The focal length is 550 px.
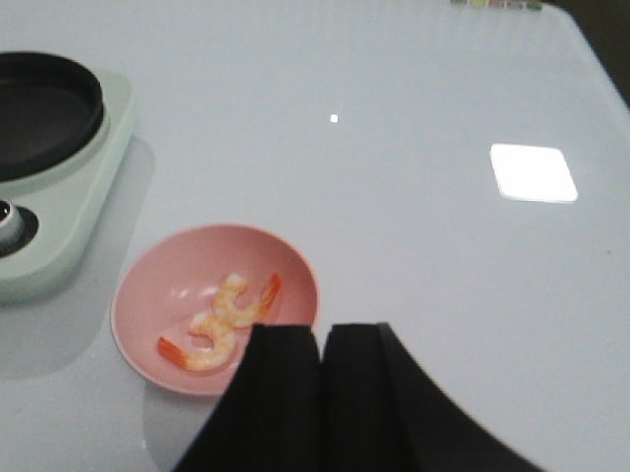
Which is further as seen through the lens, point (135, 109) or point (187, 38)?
point (187, 38)

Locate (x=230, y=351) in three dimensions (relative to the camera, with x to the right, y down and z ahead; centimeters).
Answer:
(-5.9, 8.1, 38.6)

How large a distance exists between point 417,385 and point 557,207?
0.49m

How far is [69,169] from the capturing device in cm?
42.8

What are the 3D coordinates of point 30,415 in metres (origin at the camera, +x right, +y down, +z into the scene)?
(-0.185, 0.117, 0.363)

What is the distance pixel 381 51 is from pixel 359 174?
0.24 meters

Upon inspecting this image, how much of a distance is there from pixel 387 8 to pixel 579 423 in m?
0.60

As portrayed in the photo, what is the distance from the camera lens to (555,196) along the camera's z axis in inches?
21.08

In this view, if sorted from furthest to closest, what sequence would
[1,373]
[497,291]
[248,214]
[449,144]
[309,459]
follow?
[449,144]
[248,214]
[497,291]
[1,373]
[309,459]

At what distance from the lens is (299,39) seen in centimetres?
69.8

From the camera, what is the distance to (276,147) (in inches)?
21.87

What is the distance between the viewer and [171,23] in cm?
70.0

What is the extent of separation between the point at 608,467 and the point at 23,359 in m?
0.40

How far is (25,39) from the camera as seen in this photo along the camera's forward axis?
2.128 feet

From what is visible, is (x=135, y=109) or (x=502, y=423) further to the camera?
(x=135, y=109)

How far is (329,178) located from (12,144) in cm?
27.4

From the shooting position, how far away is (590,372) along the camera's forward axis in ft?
1.35

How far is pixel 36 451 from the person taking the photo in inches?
13.73

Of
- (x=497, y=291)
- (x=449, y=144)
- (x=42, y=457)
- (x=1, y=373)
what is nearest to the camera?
(x=42, y=457)

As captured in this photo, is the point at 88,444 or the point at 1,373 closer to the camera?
the point at 88,444

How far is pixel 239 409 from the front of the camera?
3.31 inches

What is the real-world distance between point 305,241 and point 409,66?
318mm

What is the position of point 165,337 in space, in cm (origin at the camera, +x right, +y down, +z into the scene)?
(-10.5, 7.1, 38.7)
